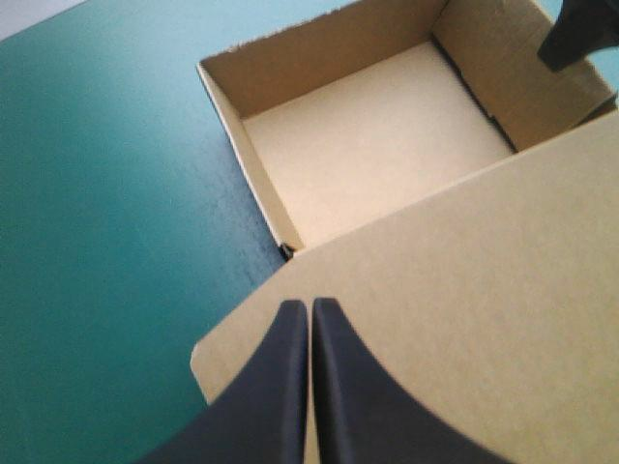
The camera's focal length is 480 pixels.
I'd like the distance from the camera to the surface at x=227, y=38. Give it in centimetres.
55.4
Need to know if the tray at x=377, y=145 is further from the camera than the surface at x=109, y=407.
yes
How far is the surface at x=129, y=134 from where the picture was taken? Give it in centimetres.
51.6
Which of these is closer to the viewer: the surface at x=179, y=29 or the surface at x=471, y=22?
surface at x=471, y=22
